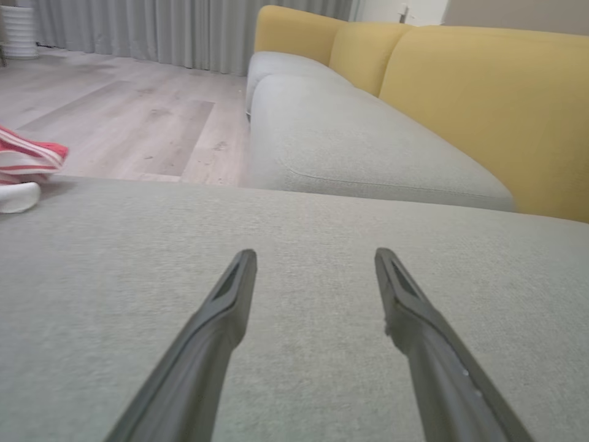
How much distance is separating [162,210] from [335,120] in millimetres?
563

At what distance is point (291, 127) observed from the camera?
70.7 cm

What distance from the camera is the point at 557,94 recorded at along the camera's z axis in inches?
24.15

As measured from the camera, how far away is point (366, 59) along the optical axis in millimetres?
1714

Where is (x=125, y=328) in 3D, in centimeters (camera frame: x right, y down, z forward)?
(-9.8, 6.3, 17.6)

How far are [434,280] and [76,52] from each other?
4.010m

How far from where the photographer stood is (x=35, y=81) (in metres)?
1.971

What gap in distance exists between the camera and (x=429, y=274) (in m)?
0.253

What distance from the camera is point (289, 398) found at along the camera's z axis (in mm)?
153

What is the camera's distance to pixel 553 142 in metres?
0.615

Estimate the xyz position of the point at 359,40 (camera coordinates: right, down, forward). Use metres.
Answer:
(0.407, -1.132, 1.882)

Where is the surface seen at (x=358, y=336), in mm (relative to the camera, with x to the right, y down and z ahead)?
(41, 75, 189)

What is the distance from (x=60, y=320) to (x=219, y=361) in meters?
0.158

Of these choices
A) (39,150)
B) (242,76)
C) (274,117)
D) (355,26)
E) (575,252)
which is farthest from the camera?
(242,76)

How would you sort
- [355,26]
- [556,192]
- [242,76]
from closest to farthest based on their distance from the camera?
[556,192], [355,26], [242,76]

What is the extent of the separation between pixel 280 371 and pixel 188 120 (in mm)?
1836

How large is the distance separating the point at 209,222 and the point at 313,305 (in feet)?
0.433

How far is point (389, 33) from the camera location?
150.4 centimetres

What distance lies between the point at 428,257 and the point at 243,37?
3.615 metres

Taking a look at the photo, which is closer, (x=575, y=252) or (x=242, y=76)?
(x=575, y=252)

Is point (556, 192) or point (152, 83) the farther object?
point (152, 83)

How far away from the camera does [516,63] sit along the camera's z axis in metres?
0.730

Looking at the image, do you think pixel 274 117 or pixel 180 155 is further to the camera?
pixel 180 155
